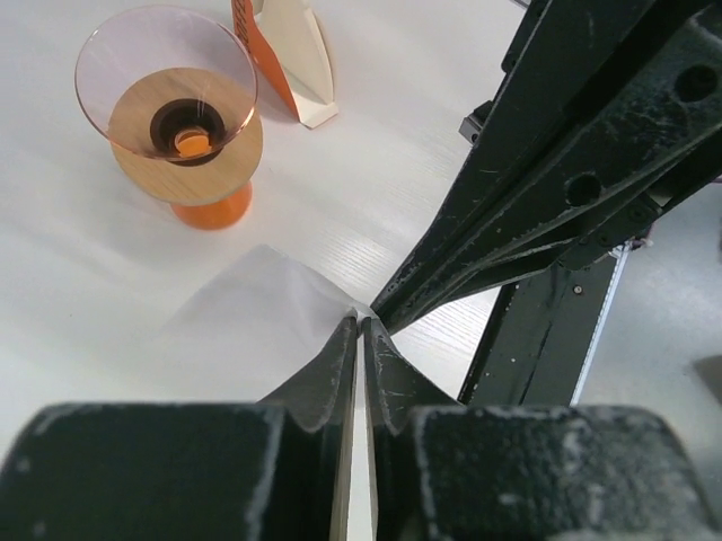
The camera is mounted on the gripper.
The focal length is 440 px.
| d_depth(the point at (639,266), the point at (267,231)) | 9.3 cm |
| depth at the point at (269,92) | 53.1 cm |
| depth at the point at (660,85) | 10.0 cm |
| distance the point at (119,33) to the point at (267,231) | 23.9 cm |
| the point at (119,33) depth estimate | 29.9 cm |
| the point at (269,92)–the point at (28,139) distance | 26.3 cm |
